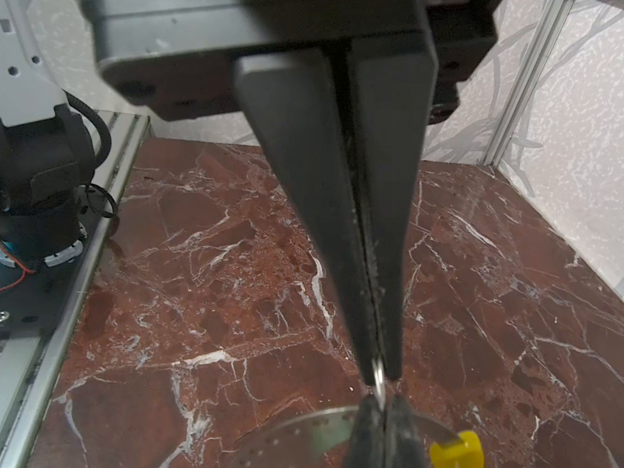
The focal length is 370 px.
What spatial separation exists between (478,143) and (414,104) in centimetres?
84.3

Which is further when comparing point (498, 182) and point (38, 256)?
point (498, 182)

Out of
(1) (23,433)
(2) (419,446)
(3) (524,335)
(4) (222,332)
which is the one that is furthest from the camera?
(3) (524,335)

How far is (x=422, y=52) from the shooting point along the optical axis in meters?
0.08

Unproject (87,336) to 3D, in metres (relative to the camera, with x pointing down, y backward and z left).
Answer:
(0.083, -0.387, 0.194)

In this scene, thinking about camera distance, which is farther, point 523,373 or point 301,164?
point 523,373

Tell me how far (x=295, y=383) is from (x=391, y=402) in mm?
302

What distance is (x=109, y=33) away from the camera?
0.263 feet

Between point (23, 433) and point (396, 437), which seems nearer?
point (396, 437)

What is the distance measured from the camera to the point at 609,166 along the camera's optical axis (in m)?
0.57

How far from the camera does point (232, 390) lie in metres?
0.36

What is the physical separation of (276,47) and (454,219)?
59.0cm

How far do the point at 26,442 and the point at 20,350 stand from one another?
0.08 metres

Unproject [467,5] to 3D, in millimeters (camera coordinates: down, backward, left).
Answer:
(-61, -95, -44)

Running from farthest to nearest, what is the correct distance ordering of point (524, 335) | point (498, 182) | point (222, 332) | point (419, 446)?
1. point (498, 182)
2. point (524, 335)
3. point (222, 332)
4. point (419, 446)

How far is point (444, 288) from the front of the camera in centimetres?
48.9

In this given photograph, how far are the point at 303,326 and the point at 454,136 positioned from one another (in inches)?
23.28

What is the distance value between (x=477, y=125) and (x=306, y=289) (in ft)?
1.93

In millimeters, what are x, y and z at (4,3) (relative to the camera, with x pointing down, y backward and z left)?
(-160, -305, 220)

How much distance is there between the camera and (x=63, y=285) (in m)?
0.41

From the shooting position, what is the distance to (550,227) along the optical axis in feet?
2.10

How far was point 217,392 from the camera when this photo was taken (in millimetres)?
361

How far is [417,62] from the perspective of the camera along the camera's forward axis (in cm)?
7.9
